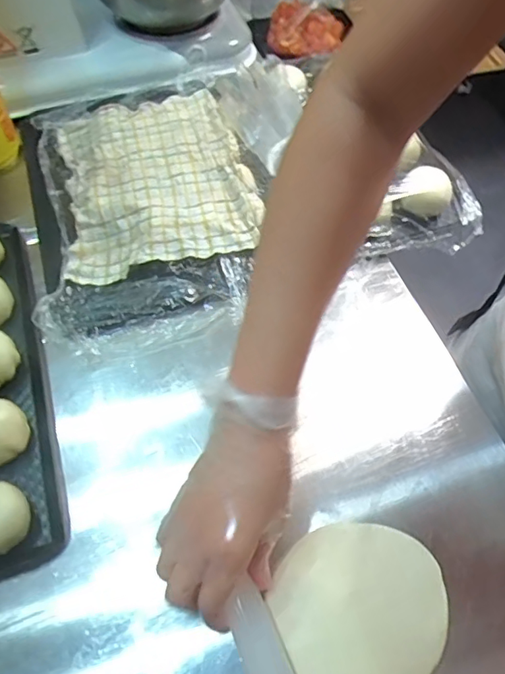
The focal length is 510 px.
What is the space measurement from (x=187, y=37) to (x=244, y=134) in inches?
8.22

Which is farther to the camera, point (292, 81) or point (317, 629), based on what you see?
point (292, 81)

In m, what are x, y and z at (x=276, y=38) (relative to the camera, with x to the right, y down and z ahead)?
(0.071, -0.885, 1.526)

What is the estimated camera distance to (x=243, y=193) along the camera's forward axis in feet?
1.705

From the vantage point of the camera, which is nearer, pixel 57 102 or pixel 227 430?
pixel 227 430

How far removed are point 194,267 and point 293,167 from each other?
20.9 cm

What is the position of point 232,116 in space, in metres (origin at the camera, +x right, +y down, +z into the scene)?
(-0.023, -0.250, 0.582)

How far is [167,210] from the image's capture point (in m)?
0.517

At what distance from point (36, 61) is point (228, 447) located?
23.21 inches

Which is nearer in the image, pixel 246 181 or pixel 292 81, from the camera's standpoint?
pixel 246 181

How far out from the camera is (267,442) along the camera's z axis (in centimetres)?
31.6

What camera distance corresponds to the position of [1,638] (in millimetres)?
342

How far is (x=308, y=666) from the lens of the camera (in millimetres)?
330

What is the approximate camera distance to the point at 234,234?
50.0cm

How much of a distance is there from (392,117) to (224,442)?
0.218 m

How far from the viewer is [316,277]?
31.8 cm

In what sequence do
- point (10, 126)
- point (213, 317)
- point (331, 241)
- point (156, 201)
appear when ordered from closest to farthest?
1. point (331, 241)
2. point (213, 317)
3. point (156, 201)
4. point (10, 126)

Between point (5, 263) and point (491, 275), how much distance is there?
1.822 metres

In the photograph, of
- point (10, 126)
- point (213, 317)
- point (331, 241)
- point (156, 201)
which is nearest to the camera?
point (331, 241)

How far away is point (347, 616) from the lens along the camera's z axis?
1.132 feet

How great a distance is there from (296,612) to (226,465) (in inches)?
4.74

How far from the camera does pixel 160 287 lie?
0.474 m

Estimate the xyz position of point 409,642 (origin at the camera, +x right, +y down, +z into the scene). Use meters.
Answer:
(0.103, 0.199, 0.336)
